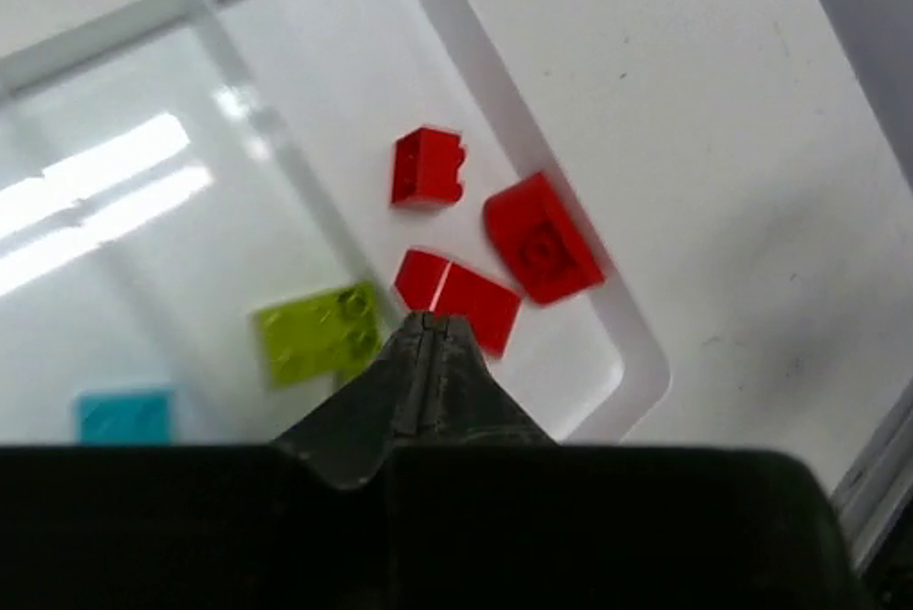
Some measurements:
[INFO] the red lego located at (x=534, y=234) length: 59 mm
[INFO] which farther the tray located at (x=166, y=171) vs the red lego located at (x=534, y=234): the red lego
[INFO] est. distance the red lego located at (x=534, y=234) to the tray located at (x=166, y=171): 164 mm
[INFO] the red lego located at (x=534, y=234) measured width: 37 mm
